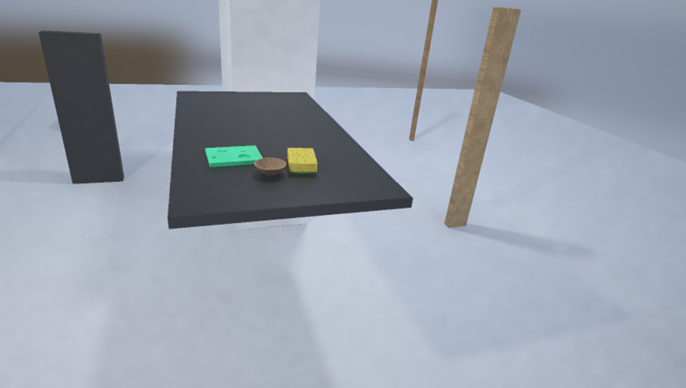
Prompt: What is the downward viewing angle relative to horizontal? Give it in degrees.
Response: 26 deg

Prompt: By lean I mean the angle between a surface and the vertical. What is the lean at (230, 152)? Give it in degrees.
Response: 90 deg

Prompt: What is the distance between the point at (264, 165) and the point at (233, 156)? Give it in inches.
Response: 4 inches

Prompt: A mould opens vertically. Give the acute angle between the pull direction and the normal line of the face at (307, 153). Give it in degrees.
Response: 0 deg

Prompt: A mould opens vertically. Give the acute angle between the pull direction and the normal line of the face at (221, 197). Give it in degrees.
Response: 0 deg

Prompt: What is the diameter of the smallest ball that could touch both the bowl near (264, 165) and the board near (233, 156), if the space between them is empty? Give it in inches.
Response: 1 inch

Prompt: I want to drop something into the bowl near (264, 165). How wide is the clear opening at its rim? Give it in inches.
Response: 3 inches

